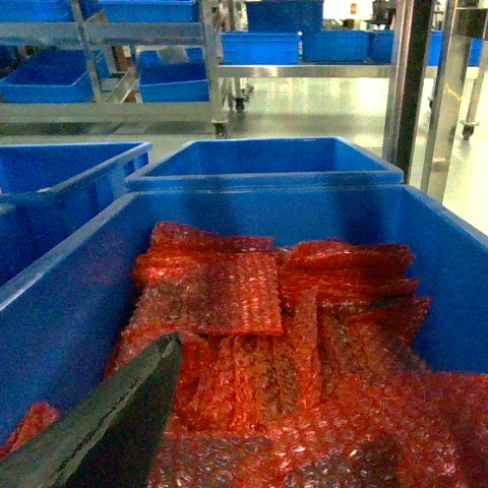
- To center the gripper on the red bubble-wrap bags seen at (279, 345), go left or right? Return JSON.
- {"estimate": "left"}
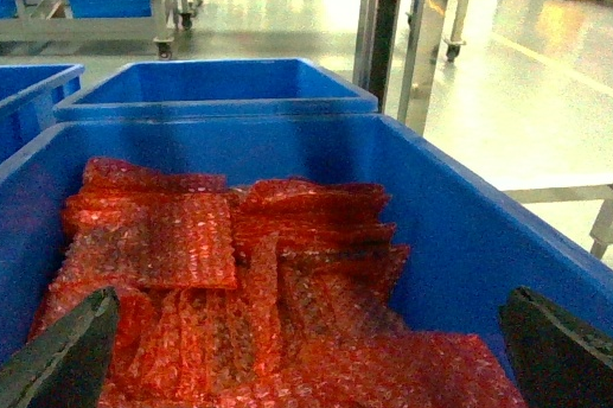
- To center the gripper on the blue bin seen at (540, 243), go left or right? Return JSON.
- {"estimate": "right"}
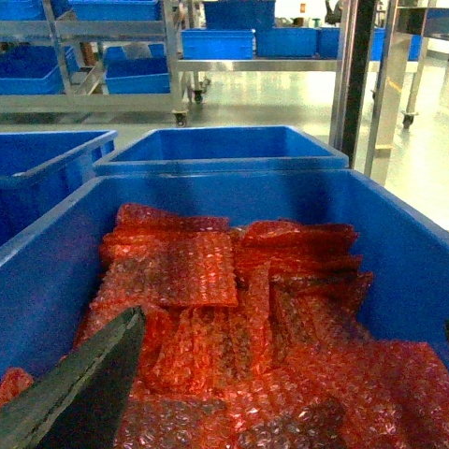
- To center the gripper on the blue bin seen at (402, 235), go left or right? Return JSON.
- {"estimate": "right"}
